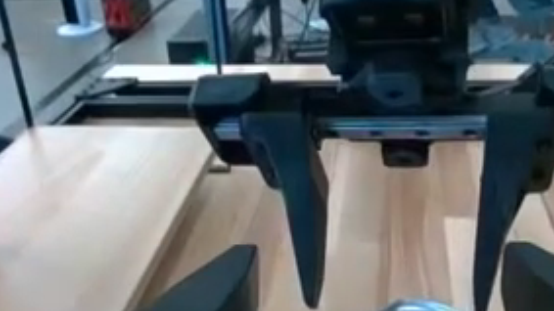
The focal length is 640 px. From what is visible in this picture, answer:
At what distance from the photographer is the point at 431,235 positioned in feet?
1.670

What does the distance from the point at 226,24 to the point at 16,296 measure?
1.393 metres

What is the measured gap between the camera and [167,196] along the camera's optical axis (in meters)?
0.512

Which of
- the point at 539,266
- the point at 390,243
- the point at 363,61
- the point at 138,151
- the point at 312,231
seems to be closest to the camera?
the point at 539,266

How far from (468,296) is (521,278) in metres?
0.366

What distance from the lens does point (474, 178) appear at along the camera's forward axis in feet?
1.919

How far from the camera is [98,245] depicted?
0.458 meters

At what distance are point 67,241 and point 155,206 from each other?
0.230ft

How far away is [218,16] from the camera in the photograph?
5.587ft

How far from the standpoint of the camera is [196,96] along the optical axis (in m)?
0.281

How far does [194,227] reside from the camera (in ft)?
1.798

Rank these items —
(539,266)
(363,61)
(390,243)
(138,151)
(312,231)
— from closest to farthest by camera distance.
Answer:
(539,266), (312,231), (363,61), (390,243), (138,151)

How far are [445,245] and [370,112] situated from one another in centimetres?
25.5

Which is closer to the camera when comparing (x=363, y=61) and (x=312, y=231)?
(x=312, y=231)

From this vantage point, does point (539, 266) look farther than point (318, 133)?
No

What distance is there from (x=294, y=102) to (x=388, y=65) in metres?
0.043

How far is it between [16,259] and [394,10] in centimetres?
33.1

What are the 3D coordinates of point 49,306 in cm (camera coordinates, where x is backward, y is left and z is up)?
(-40.1, 13.9, -9.3)

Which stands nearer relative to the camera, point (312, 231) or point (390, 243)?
point (312, 231)

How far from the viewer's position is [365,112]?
10.93 inches

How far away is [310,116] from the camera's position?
11.03 inches

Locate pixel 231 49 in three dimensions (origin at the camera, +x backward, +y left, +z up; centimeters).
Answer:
(-179.9, 12.1, 29.5)

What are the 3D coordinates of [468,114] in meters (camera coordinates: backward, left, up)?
(-0.263, -0.082, 0.017)
